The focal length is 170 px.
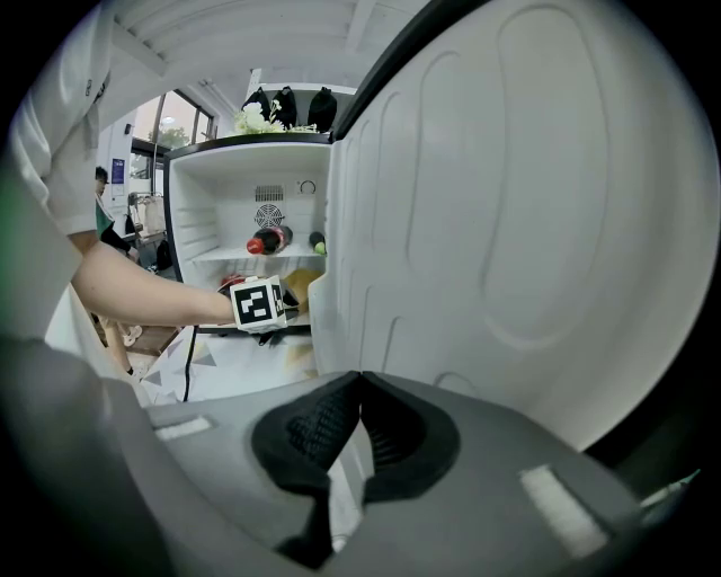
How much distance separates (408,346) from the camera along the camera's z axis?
5.21 inches

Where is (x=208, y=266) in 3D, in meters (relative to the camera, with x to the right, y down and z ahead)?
(-0.454, -0.057, 0.401)

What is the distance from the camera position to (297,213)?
0.498 meters

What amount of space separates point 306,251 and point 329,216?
0.565 feet

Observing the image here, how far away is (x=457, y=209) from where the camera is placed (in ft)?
0.267

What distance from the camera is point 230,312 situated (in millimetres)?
227

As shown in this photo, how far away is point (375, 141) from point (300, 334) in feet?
1.527

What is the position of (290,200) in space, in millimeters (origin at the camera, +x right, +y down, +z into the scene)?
(-226, -268, 475)

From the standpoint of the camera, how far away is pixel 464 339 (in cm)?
8.3

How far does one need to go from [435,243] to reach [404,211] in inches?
1.65

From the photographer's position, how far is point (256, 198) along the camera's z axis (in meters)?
0.443

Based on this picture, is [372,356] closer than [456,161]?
No

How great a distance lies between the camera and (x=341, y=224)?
0.271 metres

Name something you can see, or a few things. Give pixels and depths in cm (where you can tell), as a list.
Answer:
- open white mini fridge [204, 204]
- tan container [302, 283]
- white moulded fridge door [518, 227]
- red-capped dark bottle [268, 240]: 33.3 cm

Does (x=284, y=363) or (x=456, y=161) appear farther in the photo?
(x=284, y=363)

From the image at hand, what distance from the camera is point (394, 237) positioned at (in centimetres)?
14.0

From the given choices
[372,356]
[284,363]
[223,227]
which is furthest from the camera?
[223,227]

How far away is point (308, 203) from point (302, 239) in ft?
0.386
